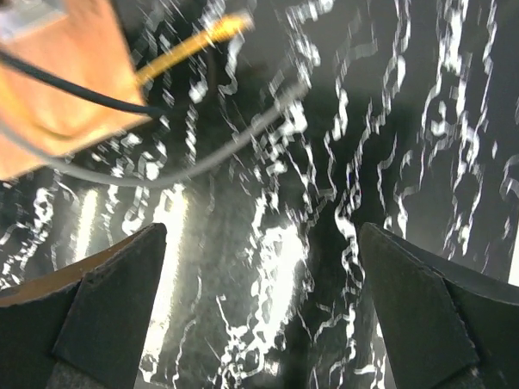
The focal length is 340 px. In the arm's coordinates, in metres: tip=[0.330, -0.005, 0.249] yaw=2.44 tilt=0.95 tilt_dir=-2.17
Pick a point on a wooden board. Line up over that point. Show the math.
Wooden board: at (80, 48)
Going straight down, the gripper lands at: (296, 216)
Error right in the picture ~ -0.274 m
Error up in the picture ~ 0.219 m
Picture right, in the arm's axes = (cos(yaw), sin(yaw)) = (cos(2.44), sin(2.44)) = (-0.764, 0.645)
Picture up, in the arm's axes = (-sin(yaw), cos(yaw)) = (-0.645, -0.764)
Move = error right * picture right + error up * picture up = -0.274 * (-0.764, 0.645) + 0.219 * (-0.645, -0.764) = (0.068, -0.344) m
New position = tip + move = (0.330, -0.005) + (0.068, -0.344) = (0.398, -0.349) m
Distance to move = sqrt(0.068**2 + (-0.344)**2) = 0.351 m
Lined up before the move (within 0.02 m)? 0.351 >= 0.02, so no
